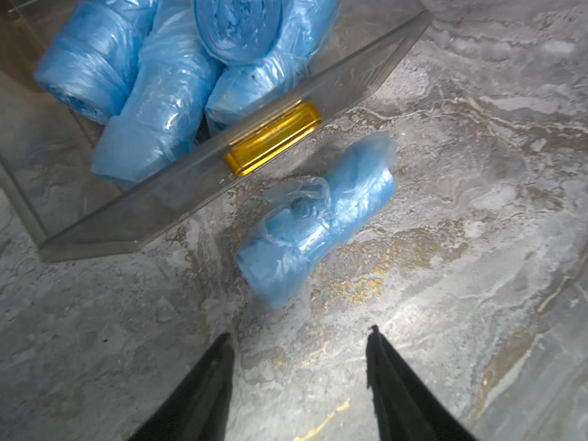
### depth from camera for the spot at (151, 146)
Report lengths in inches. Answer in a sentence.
The spot at (151, 146) is at a depth of 4.6 in.

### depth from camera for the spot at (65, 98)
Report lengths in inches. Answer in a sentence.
The spot at (65, 98) is at a depth of 5.0 in.

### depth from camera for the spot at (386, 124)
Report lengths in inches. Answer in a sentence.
The spot at (386, 124) is at a depth of 7.1 in.

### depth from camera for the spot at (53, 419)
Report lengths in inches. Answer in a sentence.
The spot at (53, 419) is at a depth of 5.5 in.

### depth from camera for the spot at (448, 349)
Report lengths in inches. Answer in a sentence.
The spot at (448, 349) is at a depth of 6.4 in.

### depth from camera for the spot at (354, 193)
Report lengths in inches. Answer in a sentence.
The spot at (354, 193) is at a depth of 5.2 in.

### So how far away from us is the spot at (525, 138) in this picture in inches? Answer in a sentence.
The range from the camera to the spot at (525, 138) is 7.4 in.

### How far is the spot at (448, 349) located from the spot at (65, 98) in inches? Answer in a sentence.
The spot at (65, 98) lies at a distance from the spot at (448, 349) of about 10.2 in.

